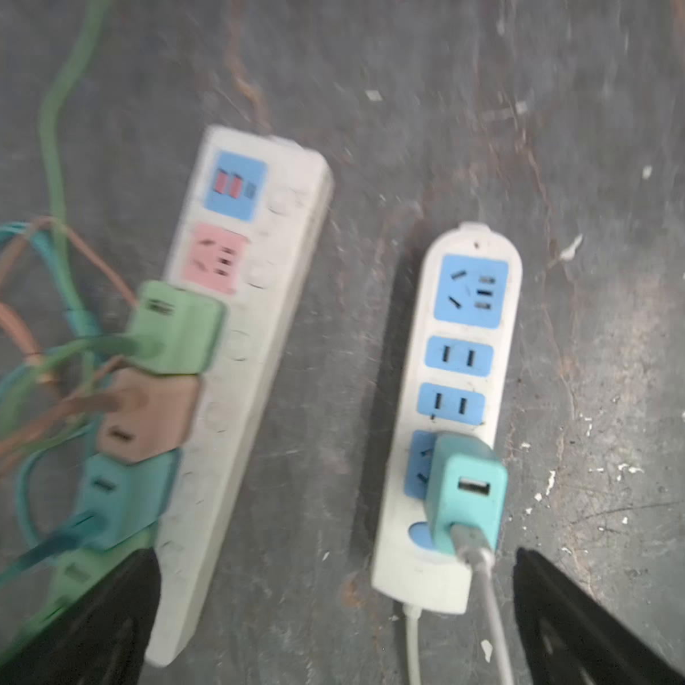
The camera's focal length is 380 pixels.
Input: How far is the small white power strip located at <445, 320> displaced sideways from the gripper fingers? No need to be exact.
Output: 6 cm to the right.
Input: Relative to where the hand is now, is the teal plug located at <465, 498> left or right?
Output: Right.
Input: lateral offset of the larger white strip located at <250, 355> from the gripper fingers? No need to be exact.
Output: 5 cm to the left.
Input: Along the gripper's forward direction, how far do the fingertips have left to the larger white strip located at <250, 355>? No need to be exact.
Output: 14 cm.
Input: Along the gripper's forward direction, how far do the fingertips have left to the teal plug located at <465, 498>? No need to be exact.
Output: 5 cm.
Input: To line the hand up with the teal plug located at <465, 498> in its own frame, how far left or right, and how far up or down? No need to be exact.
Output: 5 cm to the right, 3 cm down.
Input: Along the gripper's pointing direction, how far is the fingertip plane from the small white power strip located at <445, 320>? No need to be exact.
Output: 13 cm.
